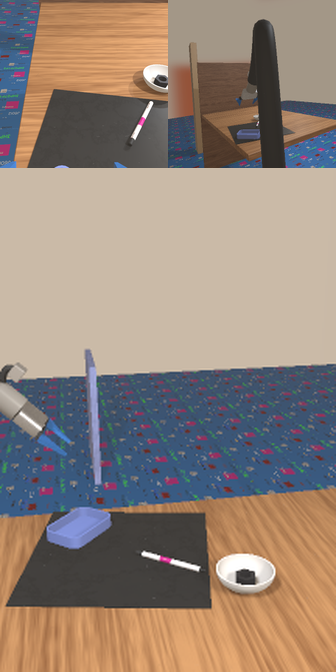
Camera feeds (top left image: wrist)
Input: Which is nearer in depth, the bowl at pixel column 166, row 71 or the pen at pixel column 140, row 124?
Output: pen
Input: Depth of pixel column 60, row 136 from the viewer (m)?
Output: 0.373
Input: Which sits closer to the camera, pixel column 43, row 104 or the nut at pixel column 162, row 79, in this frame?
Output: pixel column 43, row 104
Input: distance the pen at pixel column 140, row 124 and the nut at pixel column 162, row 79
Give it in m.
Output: 0.171
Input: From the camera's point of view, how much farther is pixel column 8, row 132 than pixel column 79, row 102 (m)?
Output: 0.660
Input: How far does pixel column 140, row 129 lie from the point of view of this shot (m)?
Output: 0.393
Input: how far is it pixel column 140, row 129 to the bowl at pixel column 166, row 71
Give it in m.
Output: 0.210
